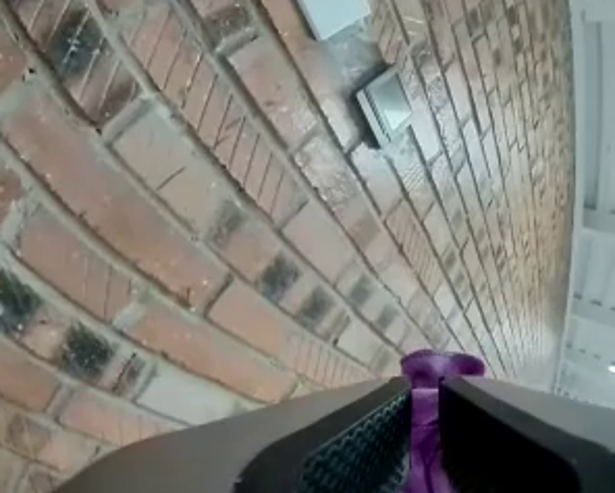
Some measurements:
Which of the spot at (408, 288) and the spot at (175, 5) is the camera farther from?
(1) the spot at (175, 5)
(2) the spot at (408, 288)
(2)

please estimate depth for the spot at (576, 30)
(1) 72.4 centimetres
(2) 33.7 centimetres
(1)

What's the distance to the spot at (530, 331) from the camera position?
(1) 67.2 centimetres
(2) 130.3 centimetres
(2)

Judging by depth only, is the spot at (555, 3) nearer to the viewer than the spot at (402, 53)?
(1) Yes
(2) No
(2)

